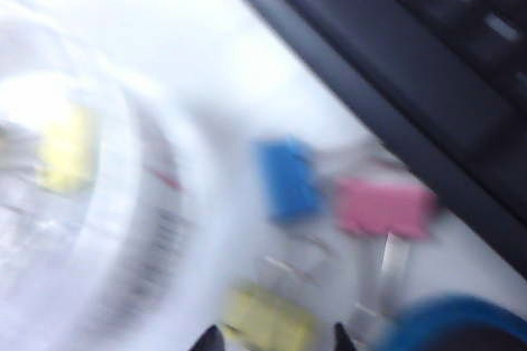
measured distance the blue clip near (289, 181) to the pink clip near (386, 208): 3.1 cm
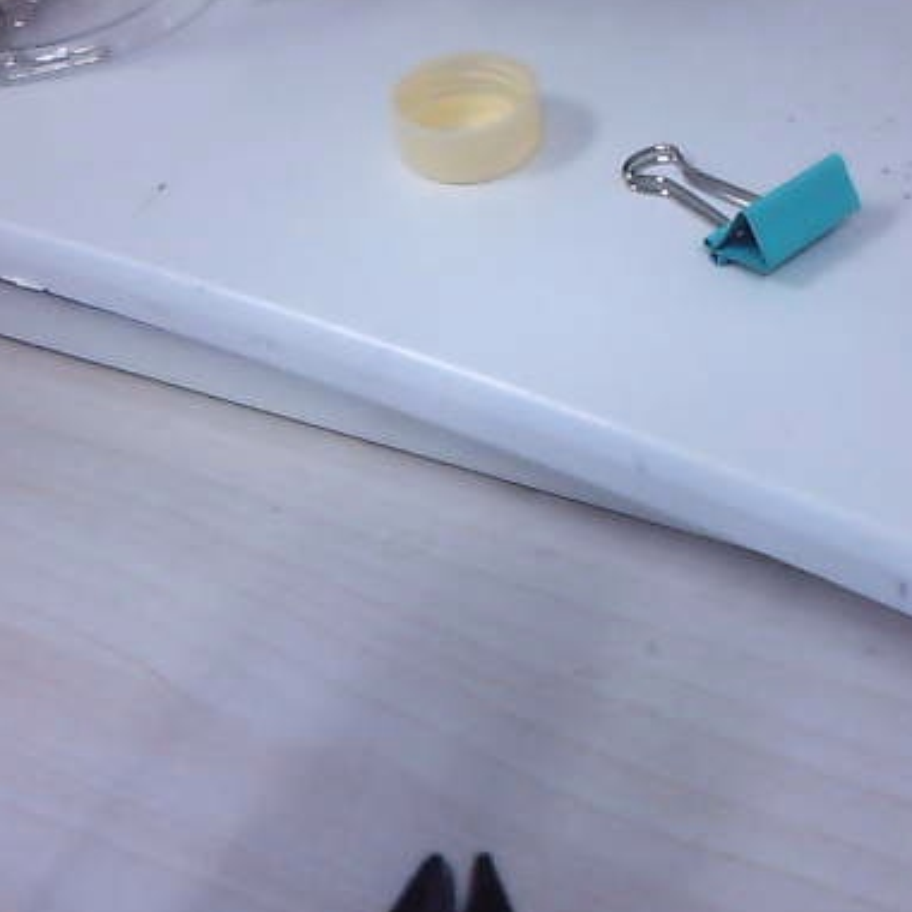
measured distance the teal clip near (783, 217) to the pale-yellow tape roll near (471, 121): 8.1 cm
